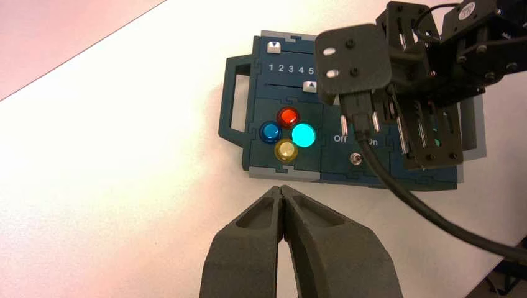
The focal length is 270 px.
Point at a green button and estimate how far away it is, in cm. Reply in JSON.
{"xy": [304, 135], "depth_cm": 37.9}
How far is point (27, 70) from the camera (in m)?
0.468
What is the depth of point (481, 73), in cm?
17.6
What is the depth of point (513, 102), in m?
0.498
